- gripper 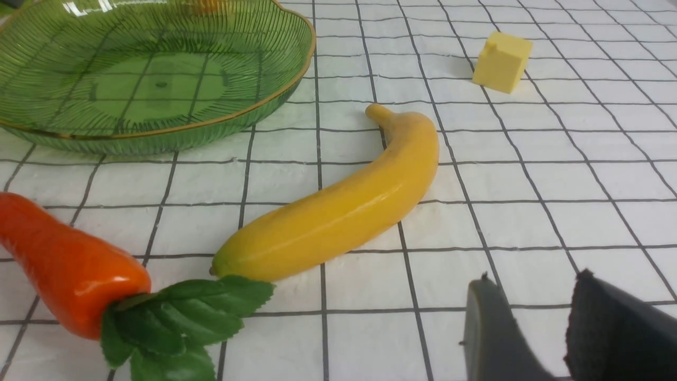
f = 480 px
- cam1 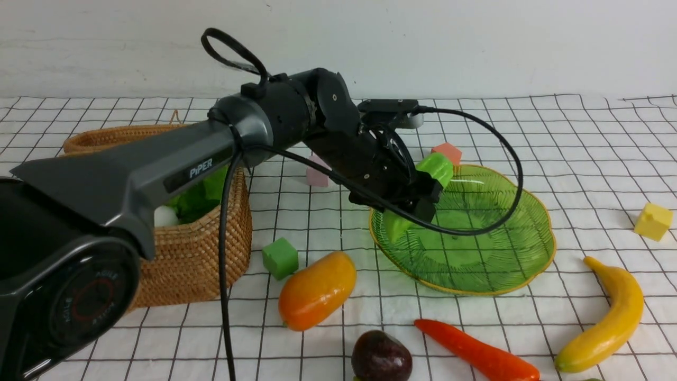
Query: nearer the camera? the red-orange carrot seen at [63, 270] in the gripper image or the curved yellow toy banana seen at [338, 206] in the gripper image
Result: The red-orange carrot
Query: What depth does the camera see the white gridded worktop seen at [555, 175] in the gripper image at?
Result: Around 33.8 centimetres
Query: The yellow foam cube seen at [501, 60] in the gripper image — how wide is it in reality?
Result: Around 3.8 centimetres
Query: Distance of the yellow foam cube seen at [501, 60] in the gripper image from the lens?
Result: Around 39.8 centimetres
